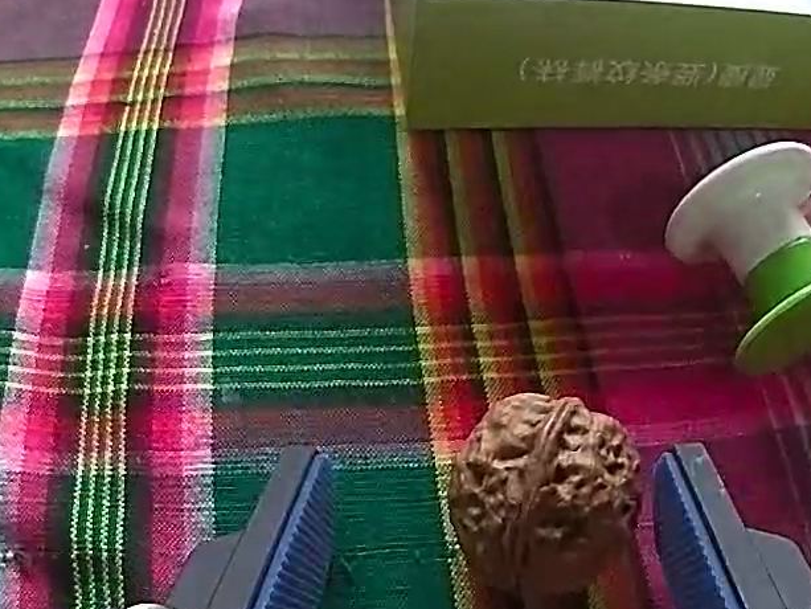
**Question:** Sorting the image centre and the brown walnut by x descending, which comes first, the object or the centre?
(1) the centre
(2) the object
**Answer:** (2)

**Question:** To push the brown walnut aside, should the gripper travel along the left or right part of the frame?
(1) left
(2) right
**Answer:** (2)

